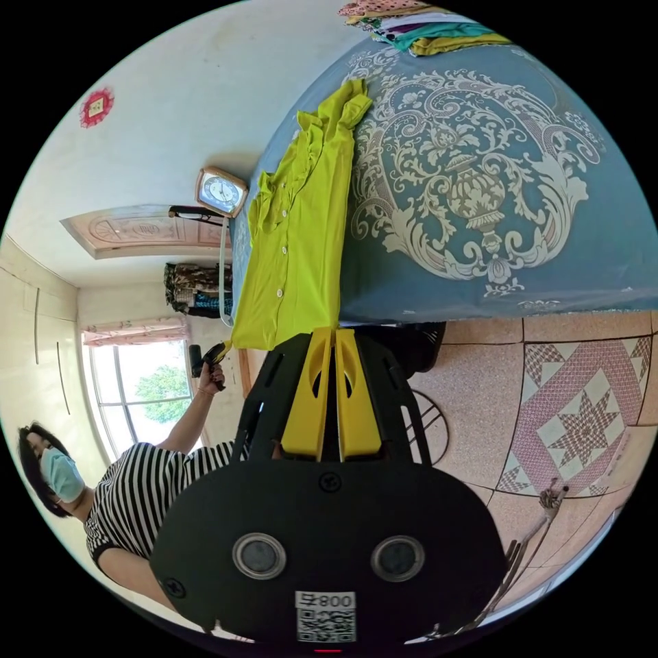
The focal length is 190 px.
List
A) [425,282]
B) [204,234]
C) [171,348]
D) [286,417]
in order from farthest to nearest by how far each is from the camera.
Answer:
[171,348] > [204,234] > [425,282] > [286,417]

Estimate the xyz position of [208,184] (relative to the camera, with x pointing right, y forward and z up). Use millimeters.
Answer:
(-701, 778, 875)

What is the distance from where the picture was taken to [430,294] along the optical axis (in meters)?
0.220

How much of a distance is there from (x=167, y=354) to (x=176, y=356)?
15.1cm

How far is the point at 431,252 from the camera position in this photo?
185mm

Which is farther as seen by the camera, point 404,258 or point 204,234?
point 204,234

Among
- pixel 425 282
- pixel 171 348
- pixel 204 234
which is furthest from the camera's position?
pixel 171 348

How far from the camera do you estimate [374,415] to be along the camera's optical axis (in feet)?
0.230

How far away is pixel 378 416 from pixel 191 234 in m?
2.127

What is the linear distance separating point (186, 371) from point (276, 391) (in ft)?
10.948

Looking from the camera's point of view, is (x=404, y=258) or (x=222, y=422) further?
(x=222, y=422)

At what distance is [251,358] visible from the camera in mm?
2734

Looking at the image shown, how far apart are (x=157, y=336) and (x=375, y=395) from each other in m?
3.156

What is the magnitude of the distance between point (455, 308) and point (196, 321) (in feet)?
10.110

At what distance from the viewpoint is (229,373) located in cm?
277.1

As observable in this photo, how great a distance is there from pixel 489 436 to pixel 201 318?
323.9cm

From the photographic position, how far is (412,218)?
0.197 m

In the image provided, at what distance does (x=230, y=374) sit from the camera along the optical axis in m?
2.782

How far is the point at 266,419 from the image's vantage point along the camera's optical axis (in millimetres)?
66

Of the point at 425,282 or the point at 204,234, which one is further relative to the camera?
the point at 204,234

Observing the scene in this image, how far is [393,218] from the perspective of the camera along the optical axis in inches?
8.64

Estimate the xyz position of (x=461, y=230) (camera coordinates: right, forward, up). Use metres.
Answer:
(0.136, 0.153, 0.107)

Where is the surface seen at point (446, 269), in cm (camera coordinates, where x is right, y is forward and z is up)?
(12.8, 18.0, 7.1)
